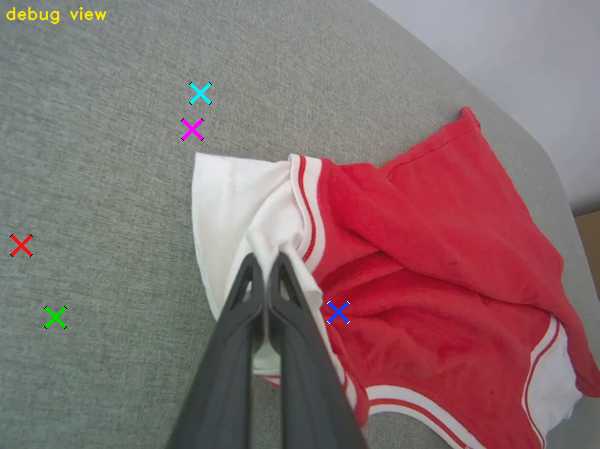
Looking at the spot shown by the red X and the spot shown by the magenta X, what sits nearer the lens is the spot shown by the red X.
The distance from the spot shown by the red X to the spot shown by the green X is 30 mm.
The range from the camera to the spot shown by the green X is 108 mm.
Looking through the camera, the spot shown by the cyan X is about 157 mm away.
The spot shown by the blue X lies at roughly 169 mm from the camera.
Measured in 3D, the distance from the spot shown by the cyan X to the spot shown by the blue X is 138 mm.
